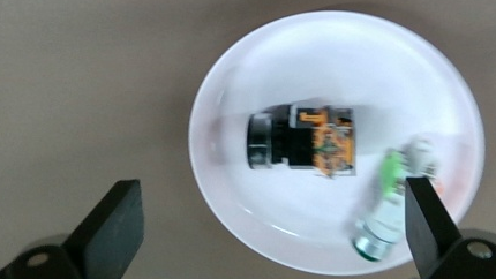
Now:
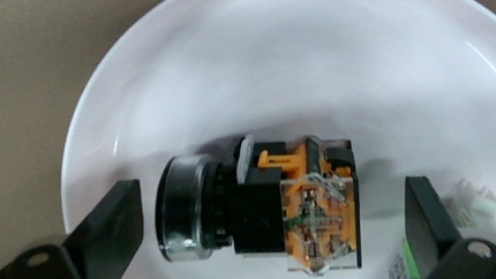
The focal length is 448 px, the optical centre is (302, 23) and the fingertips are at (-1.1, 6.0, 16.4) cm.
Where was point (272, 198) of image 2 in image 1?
[307, 135]
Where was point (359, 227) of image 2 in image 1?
[355, 154]
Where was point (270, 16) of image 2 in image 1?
[308, 38]
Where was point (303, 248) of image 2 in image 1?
[324, 164]
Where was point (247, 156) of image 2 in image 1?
[294, 114]
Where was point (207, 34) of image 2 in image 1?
[272, 47]
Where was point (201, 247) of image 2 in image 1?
[270, 162]
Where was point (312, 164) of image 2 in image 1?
[329, 119]
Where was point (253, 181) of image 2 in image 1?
[298, 127]
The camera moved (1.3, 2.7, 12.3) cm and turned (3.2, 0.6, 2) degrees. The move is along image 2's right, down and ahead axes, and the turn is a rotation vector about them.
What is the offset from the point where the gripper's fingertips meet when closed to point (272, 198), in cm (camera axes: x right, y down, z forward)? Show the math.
Match in image 1: (307, 135)
Lens distortion: small
Without the rotation = (307, 135) rotated by (-3.2, -0.6, -2) degrees = (307, 162)
Shift in y = 162 - 198 = -36 px
Pixels from centre = 162 - 23 = 139 px
Depth = (focal length * move down - pixels from centre * move ahead) / shift = (448 * 2.7 - 139 * 12.3) / (-36) = (1209.6 - 1709.7) / (-36) = -500.1 / (-36) = 13.9 cm
Right of the camera = (x - centre x) * depth / focal length = (272 - 302) * 13.9 / 448 = -0.9 cm
Down from the camera = (y - centre y) * depth / focal length = (198 - 23) * 13.9 / 448 = 5.4 cm
From the fingertips = (right, down, depth) - fingertips = (-0.9, 5.4, 13.9) - (-1.1, 6.0, 16.4) = (0.2, -0.6, -2.5) cm
Between the fingers? yes
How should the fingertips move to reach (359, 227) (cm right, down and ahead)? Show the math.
Match in image 1: (355, 154)
Lens distortion: small
Without the rotation = (355, 154) rotated by (-3.2, -0.6, -2) degrees = (356, 180)
Shift in y = 180 - 227 = -47 px
Pixels from centre = 180 - 23 = 157 px
Depth = (focal length * move down - pixels from centre * move ahead) / shift = (448 * 2.7 - 157 * 12.3) / (-47) = (1209.6 - 1931.1) / (-47) = -721.5 / (-47) = 15.4 cm
Right of the camera = (x - centre x) * depth / focal length = (359 - 302) * 15.4 / 448 = 2.0 cm
Down from the camera = (y - centre y) * depth / focal length = (227 - 23) * 15.4 / 448 = 7.0 cm
From the fingertips = (right, down, depth) - fingertips = (2.0, 7.0, 15.4) - (-1.1, 6.0, 16.4) = (3.1, 1.0, -1.0) cm
Between the fingers? maybe
